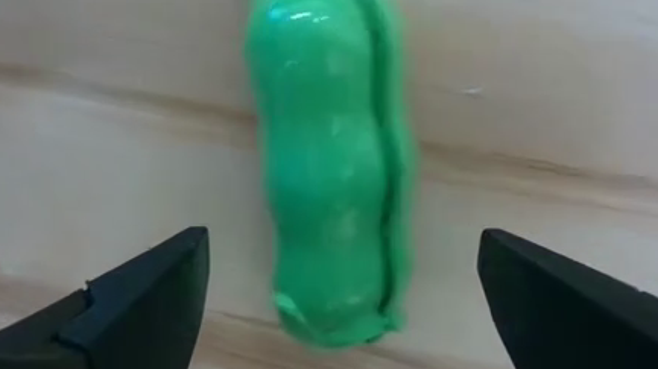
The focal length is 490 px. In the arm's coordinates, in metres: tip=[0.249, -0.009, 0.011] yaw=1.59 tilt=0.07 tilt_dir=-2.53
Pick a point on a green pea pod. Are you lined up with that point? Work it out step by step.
Green pea pod: pixel (330, 143)
Going straight down, the gripper lands at: (346, 249)
Gap right in the image ≈ -0.005 m
Gap up in the image ≈ 0.024 m
Image right, in the arm's axes = (cos(yaw), sin(yaw)) = (cos(1.59), sin(1.59)) = (-0.019, 1.000)
Image up, in the arm's axes = (-sin(yaw), cos(yaw)) = (-1.000, -0.019)
Move = gap right * image right + gap up * image up = -0.005 * (-0.019, 1.000) + 0.024 * (-1.000, -0.019) = (-0.024, -0.005) m
New position = tip + move = (0.249, -0.009) + (-0.024, -0.005) = (0.225, -0.014) m
Length of the move = sqrt((-0.024)^2 + (-0.005)^2) = 0.025 m
Lined up (within 0.02 m)? 0.025 >= 0.02, so no
